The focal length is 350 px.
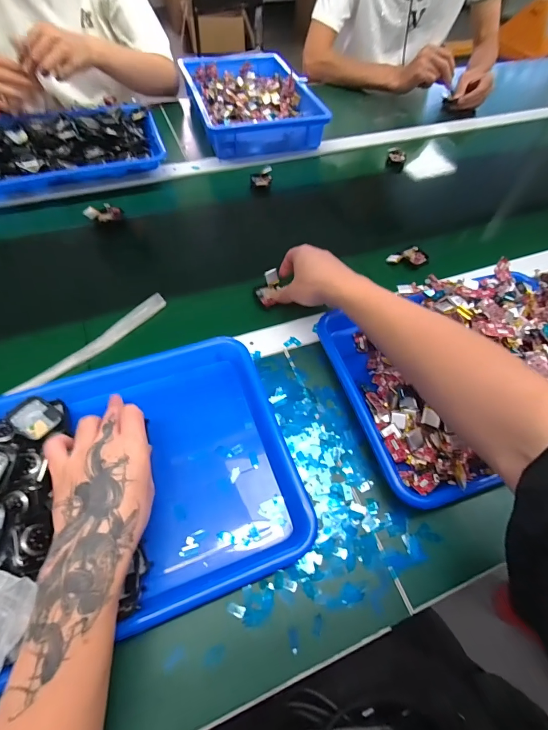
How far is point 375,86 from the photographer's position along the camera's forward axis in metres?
0.856

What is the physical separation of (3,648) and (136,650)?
3.67 inches

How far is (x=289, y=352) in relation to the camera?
0.451 metres

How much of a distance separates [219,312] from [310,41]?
33.34 inches

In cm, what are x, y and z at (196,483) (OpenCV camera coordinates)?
(-8.0, 12.3, 36.1)

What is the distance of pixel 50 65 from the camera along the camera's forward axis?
58.9 centimetres

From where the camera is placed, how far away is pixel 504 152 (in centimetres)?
104.9

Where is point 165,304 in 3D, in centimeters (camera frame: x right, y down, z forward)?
(-14.9, -8.3, 48.2)

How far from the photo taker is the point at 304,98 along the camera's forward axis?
2.420ft

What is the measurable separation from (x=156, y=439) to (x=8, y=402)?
0.179 m

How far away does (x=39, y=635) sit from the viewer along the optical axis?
0.226m

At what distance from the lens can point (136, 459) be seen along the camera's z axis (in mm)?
297

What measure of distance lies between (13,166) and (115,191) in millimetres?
162

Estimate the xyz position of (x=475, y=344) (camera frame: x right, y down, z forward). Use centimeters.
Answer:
(16.2, -1.6, 28.1)

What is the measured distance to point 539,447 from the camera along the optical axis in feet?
0.798

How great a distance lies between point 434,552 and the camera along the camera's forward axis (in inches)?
13.32

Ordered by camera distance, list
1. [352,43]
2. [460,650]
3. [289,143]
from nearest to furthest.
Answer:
[460,650], [289,143], [352,43]

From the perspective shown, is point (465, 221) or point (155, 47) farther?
point (465, 221)

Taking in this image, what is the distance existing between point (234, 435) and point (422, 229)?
1376 millimetres

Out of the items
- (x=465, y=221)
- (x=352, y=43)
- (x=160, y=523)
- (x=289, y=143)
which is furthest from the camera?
(x=465, y=221)

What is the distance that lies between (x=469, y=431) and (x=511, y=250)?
48.09 inches

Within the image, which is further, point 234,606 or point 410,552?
point 410,552

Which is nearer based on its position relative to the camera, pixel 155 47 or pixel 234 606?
pixel 234 606
